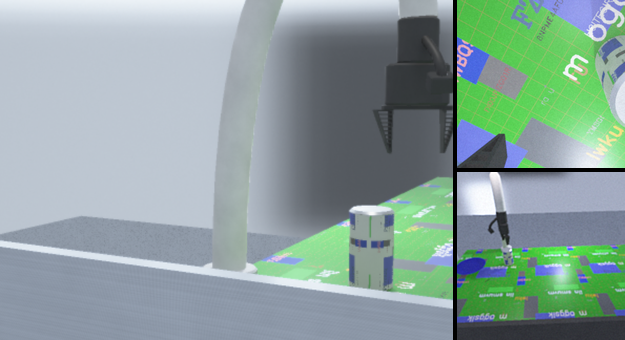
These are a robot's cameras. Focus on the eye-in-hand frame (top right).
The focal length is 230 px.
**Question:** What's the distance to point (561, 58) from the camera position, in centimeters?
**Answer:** It's 30.2 cm away.

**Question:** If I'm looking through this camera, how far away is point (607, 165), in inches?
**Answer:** Depth: 14.1 in.

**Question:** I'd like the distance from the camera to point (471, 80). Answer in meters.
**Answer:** 0.328 m.

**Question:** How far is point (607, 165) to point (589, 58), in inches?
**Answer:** About 7.1 in.

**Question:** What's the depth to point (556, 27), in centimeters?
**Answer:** The camera is 28.8 cm from point (556, 27).

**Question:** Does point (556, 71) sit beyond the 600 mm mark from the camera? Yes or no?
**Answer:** no

